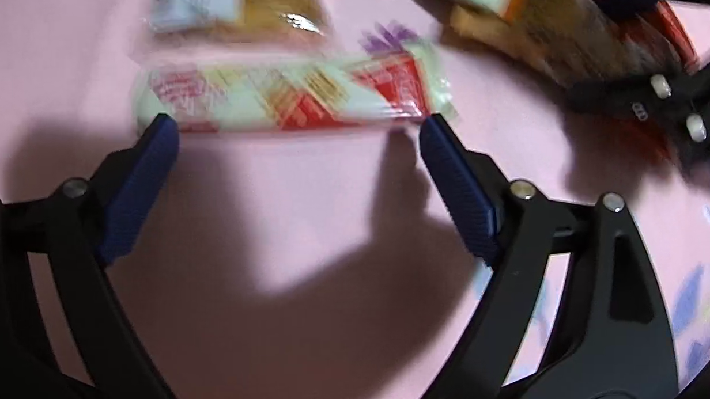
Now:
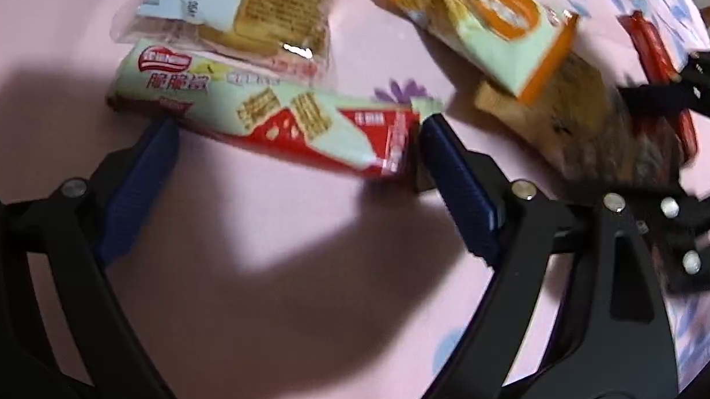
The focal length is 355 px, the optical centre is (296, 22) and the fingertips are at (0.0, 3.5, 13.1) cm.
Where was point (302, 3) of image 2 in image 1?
out of view
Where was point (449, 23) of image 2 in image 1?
out of view
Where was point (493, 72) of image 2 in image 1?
[474, 3]
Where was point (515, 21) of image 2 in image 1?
out of view
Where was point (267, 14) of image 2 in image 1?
[267, 1]
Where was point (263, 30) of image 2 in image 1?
[267, 14]
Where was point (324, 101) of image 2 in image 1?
[332, 71]
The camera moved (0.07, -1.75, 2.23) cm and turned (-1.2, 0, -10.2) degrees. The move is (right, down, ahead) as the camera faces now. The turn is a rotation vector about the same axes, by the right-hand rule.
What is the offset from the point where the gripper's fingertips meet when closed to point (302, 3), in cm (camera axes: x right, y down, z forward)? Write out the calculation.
In image 1: out of view, so can't triangulate
Depth ≈ 13.4 cm
Right of the camera = (x − centre x) × depth ÷ focal length = (302 − 296) × 13.4 ÷ 355 = 0.2 cm
Down from the camera = (y − centre y) × depth ÷ focal length = (3 − 22) × 13.4 ÷ 355 = -0.7 cm
Offset = (right, down, depth) − fingertips = (0.2, -0.7, 13.4) − (0.0, 3.5, 13.1) = (0.2, -4.2, 0.3) cm
Would the fingertips close on that exact spot? no
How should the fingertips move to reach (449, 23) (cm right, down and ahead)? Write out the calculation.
In image 1: out of view, so can't triangulate
Depth ≈ 13.8 cm
Right of the camera ≈ 6.3 cm
Down from the camera ≈ 0.1 cm
Offset = (right, down, depth) − fingertips = (6.3, 0.1, 13.8) − (0.0, 3.5, 13.1) = (6.3, -3.4, 0.7) cm
Would the fingertips close on that exact spot? no
